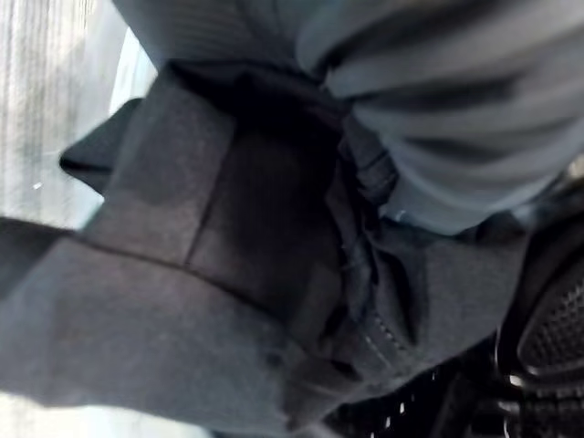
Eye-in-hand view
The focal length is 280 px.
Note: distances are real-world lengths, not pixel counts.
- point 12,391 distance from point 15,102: 43.0 cm
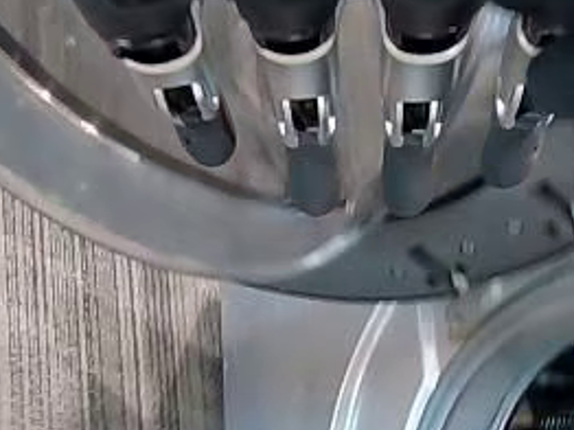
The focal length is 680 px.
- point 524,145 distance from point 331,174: 5.6 cm
